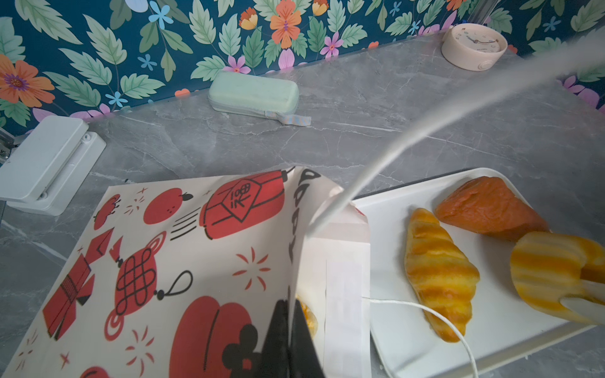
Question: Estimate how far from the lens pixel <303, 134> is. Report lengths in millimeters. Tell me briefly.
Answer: The camera sees pixel <303, 134> at a depth of 404 millimeters.

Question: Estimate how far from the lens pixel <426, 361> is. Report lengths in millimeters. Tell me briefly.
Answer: The camera sees pixel <426, 361> at a depth of 245 millimeters.

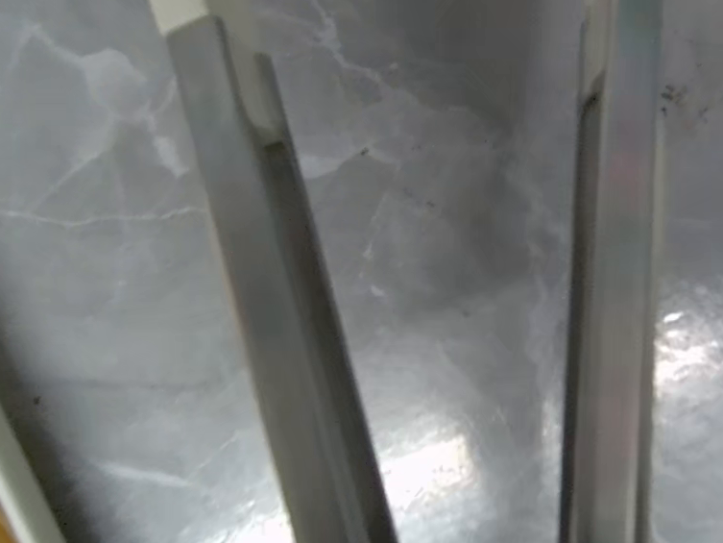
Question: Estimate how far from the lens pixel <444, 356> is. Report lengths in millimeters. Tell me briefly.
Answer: The camera sees pixel <444, 356> at a depth of 134 millimeters.

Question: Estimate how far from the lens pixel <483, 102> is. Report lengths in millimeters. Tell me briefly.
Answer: The camera sees pixel <483, 102> at a depth of 119 millimeters.

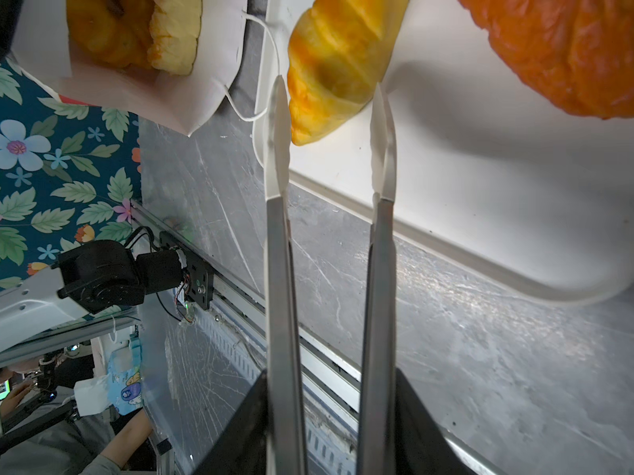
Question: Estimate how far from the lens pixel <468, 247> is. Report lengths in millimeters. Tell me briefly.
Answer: The camera sees pixel <468, 247> at a depth of 169 millimeters.

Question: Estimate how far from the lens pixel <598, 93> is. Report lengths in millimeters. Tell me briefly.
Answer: The camera sees pixel <598, 93> at a depth of 100 millimeters.

